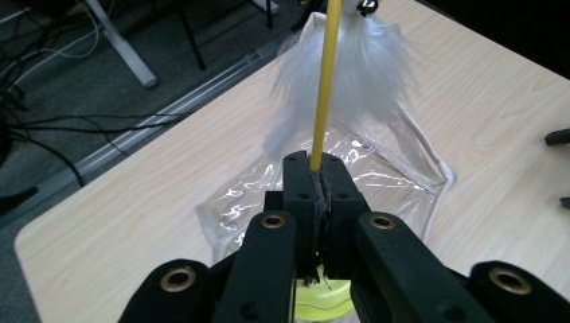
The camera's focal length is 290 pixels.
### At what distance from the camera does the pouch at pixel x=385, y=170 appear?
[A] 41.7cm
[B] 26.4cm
A

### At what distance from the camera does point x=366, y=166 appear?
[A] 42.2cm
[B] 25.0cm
A

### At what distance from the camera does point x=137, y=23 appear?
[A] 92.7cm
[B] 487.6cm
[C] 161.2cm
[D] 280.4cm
C

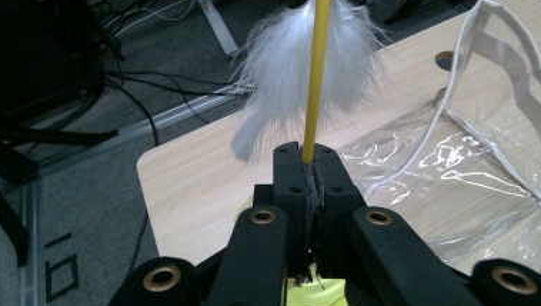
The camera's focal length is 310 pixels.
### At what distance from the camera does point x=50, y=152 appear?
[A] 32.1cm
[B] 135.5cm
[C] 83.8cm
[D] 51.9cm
B

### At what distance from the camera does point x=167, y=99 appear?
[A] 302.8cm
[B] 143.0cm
B

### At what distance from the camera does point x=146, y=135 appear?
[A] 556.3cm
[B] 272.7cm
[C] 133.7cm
C

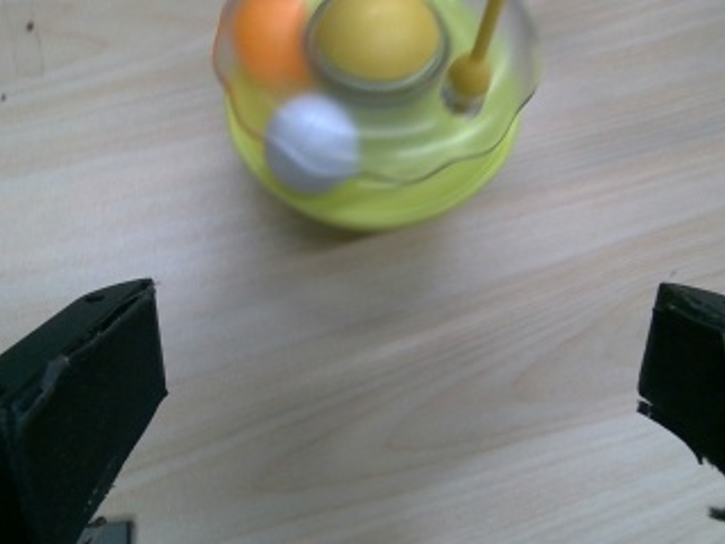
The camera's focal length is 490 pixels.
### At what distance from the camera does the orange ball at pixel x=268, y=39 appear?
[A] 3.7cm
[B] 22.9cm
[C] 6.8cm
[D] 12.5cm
D

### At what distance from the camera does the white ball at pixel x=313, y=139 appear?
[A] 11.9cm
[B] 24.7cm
A

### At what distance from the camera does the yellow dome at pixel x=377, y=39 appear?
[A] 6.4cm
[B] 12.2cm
B

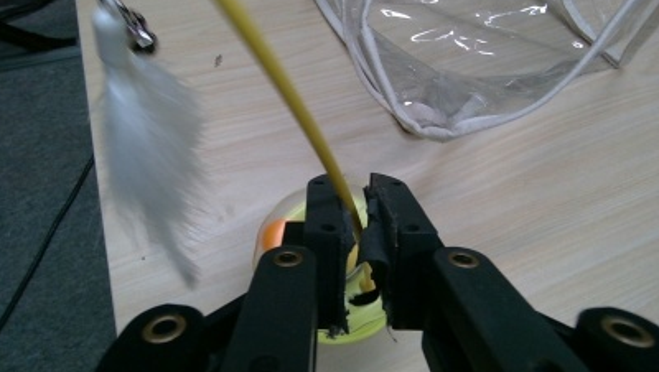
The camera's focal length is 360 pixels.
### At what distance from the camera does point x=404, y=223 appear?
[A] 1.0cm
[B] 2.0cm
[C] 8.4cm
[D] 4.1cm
C

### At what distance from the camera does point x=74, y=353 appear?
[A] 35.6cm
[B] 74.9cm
B

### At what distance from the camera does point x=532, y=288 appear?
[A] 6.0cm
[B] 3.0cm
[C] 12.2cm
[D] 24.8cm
D

